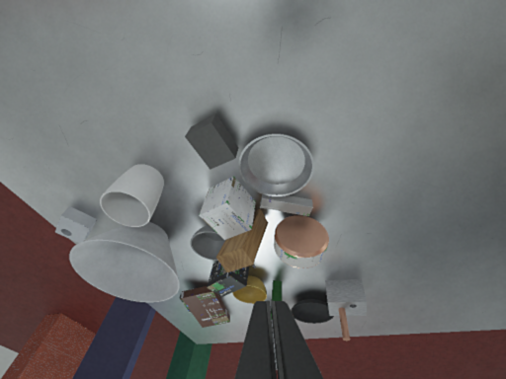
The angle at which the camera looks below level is 50 degrees.
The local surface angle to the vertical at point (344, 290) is 0 degrees.
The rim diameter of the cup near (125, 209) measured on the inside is 7 centimetres.
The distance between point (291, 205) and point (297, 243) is 6 centimetres.
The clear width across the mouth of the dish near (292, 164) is 10 centimetres.
